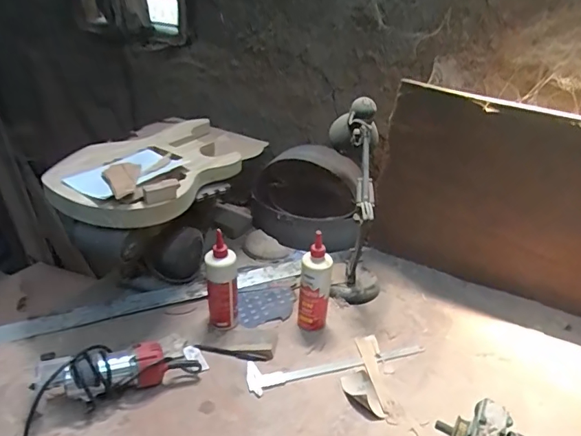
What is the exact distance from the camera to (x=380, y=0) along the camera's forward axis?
109.2 cm

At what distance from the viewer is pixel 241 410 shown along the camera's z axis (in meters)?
0.84

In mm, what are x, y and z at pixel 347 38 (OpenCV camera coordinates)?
(151, -473, 1198)

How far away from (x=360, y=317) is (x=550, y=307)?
1.615 feet

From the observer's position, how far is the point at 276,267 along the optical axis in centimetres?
119.2

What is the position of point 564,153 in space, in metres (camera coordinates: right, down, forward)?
(0.564, -0.134, 0.935)

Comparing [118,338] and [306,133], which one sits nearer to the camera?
[118,338]

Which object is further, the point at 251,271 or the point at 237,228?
the point at 237,228

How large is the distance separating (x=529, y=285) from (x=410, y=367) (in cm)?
41.5

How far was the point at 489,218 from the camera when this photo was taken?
1.09m

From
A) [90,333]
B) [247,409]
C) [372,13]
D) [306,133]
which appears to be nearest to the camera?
[247,409]

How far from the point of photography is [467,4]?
3.359 ft

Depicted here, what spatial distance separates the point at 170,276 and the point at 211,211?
321 mm

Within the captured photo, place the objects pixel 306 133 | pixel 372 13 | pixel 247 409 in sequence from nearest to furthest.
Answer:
pixel 247 409 < pixel 372 13 < pixel 306 133

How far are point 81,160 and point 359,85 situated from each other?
687mm

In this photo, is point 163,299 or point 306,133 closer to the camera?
point 163,299

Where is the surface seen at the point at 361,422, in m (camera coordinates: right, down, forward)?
(0.131, 0.378, 0.839)

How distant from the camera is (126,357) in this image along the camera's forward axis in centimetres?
83.3

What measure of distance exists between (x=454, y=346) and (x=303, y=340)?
1.096 ft

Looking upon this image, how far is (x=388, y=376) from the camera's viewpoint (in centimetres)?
92.6

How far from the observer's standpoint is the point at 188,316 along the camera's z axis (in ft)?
3.36

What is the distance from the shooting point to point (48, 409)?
80.3cm

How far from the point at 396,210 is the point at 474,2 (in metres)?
0.52
